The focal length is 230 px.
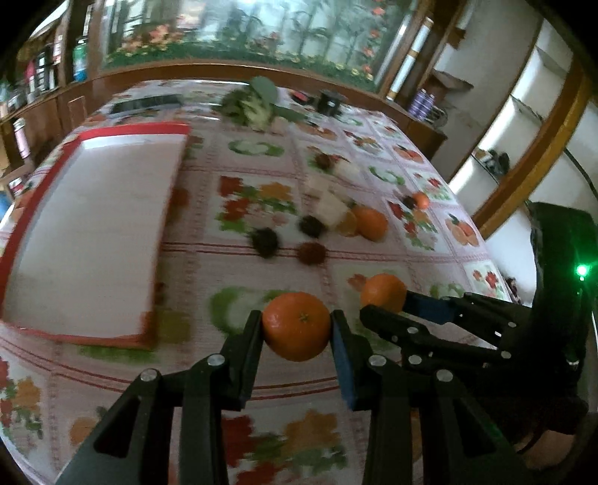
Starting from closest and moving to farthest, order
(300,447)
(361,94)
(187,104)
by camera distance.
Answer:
(300,447) < (187,104) < (361,94)

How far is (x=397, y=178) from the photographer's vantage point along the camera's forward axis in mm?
386

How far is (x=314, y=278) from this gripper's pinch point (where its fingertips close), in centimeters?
8.0

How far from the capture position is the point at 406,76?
1102 mm

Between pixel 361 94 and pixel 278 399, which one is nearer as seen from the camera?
pixel 278 399

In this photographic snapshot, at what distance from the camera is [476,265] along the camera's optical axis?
301 mm

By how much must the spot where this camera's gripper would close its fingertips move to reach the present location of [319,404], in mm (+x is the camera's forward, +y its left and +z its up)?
(11, -18, -72)

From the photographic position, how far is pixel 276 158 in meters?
0.302

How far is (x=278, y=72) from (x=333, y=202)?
117.2 centimetres

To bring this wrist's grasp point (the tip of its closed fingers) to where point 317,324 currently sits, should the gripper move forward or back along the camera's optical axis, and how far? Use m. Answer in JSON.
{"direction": "back", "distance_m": 0.028}

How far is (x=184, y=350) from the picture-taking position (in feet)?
0.458

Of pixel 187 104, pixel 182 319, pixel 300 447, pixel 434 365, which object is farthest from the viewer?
pixel 187 104

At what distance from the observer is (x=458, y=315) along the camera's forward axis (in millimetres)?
137

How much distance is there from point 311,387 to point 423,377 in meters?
0.101

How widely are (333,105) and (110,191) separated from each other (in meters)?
0.508

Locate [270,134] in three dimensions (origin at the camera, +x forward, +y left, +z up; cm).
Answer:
(34.3, 4.1, 20.6)

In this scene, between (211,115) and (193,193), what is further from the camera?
(211,115)

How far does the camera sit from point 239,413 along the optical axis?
12.4 cm

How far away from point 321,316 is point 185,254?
0.135 m

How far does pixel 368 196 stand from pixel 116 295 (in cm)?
32.8

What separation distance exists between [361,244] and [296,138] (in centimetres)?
23.0

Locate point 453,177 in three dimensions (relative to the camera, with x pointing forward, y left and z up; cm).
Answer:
(110.7, -97.6, 49.0)

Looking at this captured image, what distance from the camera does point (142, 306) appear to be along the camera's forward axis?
0.474 feet

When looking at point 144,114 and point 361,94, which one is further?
point 361,94

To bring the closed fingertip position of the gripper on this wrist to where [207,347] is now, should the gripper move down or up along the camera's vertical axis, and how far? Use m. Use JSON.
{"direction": "down", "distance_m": 0.029}

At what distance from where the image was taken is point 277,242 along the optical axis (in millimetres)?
202

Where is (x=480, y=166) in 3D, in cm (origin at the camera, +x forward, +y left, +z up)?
(93.5, -107.8, 52.7)
